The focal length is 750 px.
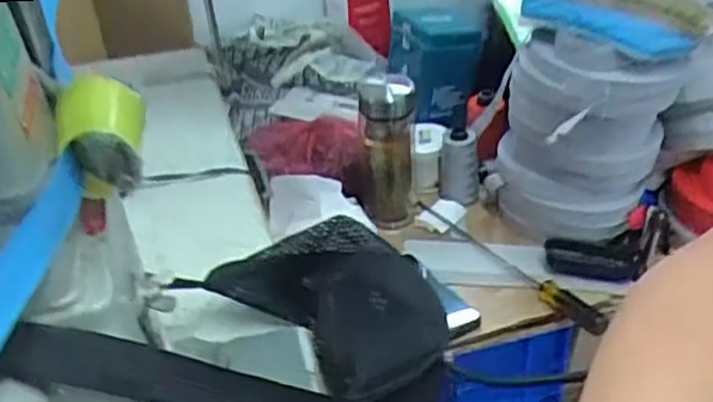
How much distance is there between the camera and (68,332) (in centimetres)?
33.0

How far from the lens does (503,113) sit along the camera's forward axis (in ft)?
3.844

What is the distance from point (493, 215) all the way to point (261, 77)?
0.502 meters

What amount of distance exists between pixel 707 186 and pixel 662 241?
0.433 feet

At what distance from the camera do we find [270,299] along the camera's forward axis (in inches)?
22.33

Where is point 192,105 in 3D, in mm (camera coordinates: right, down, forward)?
(-224, -130, 1025)

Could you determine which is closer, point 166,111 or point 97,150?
point 97,150

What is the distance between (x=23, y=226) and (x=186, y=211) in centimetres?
36.9

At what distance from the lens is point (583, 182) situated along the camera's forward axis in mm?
1044

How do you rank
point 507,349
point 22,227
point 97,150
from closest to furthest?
point 22,227 → point 97,150 → point 507,349

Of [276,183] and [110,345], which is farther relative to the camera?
[276,183]

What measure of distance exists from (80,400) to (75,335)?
0.028m

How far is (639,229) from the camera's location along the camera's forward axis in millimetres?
1064

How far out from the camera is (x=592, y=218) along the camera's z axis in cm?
106.5

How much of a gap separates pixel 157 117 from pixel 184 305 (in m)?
0.617

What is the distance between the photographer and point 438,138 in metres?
1.257

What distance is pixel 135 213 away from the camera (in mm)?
680

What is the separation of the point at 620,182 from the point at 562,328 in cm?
25.1

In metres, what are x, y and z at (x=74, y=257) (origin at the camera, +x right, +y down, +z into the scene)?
(-0.131, 0.026, 0.350)

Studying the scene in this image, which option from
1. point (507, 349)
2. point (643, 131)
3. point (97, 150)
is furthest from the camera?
point (643, 131)

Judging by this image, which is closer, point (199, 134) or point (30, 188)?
point (30, 188)

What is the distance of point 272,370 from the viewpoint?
525mm

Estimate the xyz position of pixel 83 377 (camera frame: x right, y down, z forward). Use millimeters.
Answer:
(-119, 77, 328)
